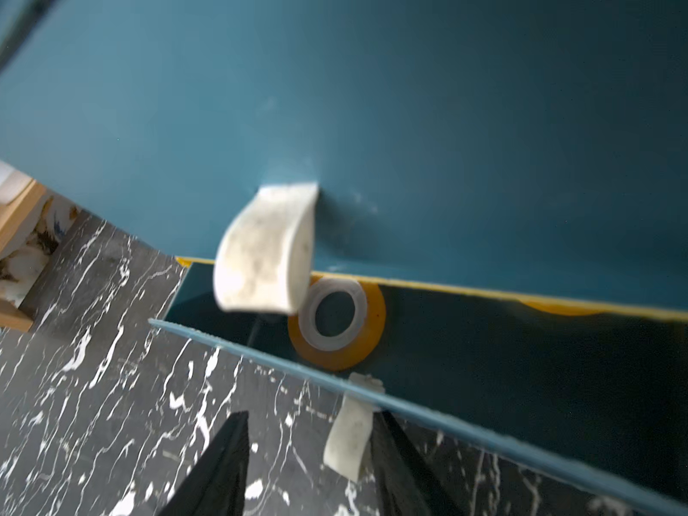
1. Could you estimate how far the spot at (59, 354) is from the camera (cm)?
Roughly 26.5 centimetres from the viewpoint.
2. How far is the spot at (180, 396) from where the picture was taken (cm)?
The camera is 18.5 centimetres from the spot at (180, 396).
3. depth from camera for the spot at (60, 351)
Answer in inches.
10.5 inches.
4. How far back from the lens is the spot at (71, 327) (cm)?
Approximately 27.8 centimetres.
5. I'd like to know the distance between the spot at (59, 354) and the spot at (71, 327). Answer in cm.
I get 2.8 centimetres.
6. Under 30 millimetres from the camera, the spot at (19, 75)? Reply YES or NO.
NO.
